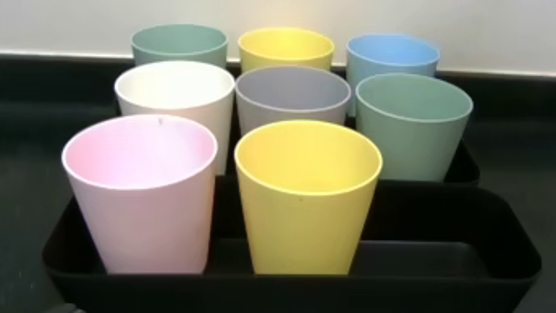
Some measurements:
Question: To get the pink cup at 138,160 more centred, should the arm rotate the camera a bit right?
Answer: no

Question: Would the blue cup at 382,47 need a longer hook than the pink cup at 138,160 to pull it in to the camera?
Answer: yes

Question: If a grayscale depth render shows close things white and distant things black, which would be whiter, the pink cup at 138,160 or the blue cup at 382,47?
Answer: the pink cup

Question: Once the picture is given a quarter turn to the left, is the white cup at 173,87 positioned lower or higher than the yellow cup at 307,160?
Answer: lower

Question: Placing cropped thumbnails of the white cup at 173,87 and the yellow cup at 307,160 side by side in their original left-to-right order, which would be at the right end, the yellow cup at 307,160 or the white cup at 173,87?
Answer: the yellow cup

